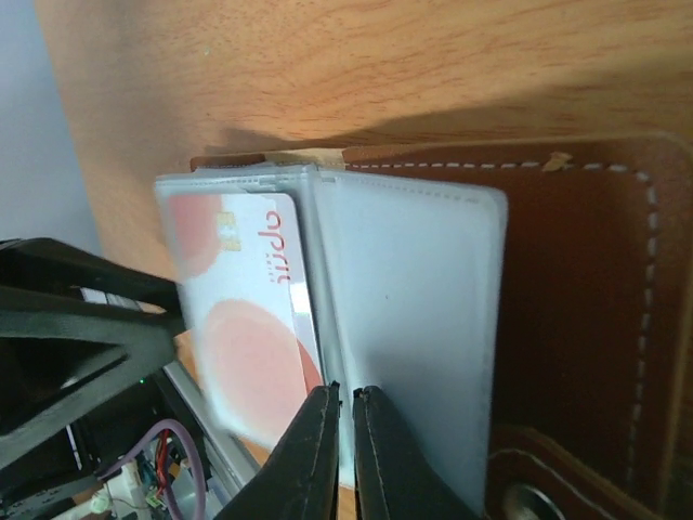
Q: Report the depth value at the surface at column 484, row 449. Answer in mm. Answer in a sentence.
A: The surface at column 484, row 449 is at a depth of 76 mm.
Q: depth from camera for the surface at column 324, row 41
Answer in mm. Answer in a sentence.
A: The distance between the lens and the surface at column 324, row 41 is 92 mm.
Q: How far into the scene is the surface at column 87, row 312, counting from the camera (mm)? Answer in a sentence.
A: The image puts the surface at column 87, row 312 at a depth of 138 mm.
Q: What's the spatial distance between the surface at column 160, row 224 and the surface at column 302, row 328 (mm)? Answer in a sentence.
A: As the crow flies, the surface at column 160, row 224 to the surface at column 302, row 328 is 182 mm.
Q: Does the surface at column 302, row 328 or the surface at column 499, row 242 sit farther from the camera? Answer in a sentence.
A: Of the surface at column 302, row 328 and the surface at column 499, row 242, the one sitting further away is the surface at column 302, row 328.
